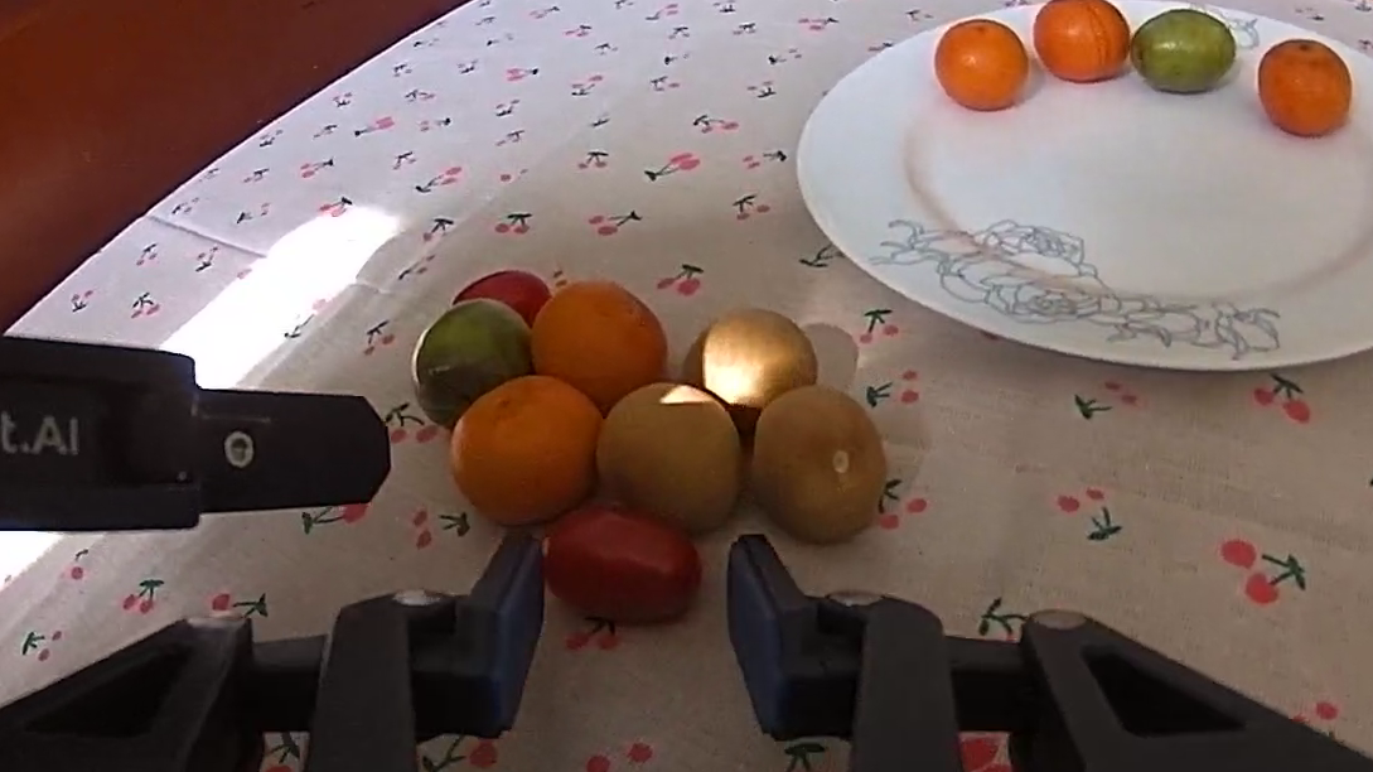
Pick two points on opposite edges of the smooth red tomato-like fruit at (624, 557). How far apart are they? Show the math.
Physical span ~ 2.1 cm
Edge pixels: (603, 620), (639, 513)
Apparent span = sqrt((639 - 603)**2 + (620 - 513)**2) = 113 px
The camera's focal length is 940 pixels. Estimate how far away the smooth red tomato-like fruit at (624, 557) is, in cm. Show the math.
Distance = focal length * physical span / apparent span = 940 * 2.1 / 113 = 17.5 cm
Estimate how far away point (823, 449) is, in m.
0.17
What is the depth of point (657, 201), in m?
0.29
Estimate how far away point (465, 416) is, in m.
0.20
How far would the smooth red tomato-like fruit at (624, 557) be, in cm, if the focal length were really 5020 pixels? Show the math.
Distance = focal length * physical span / apparent span = 5020 * 2.1 / 113 = 93.3 cm
